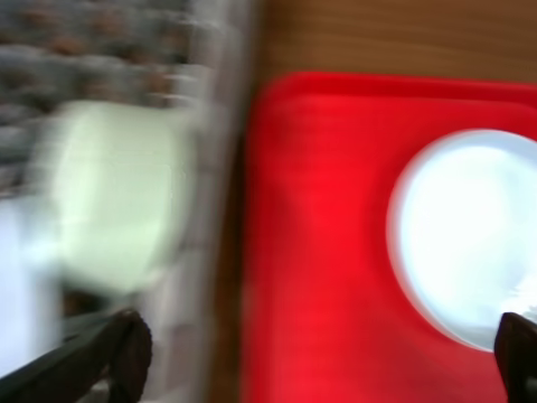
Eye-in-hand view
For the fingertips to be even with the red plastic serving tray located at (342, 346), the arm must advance 5 inches.
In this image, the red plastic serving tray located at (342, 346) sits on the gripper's right.
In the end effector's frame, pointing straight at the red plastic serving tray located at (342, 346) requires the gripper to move down.
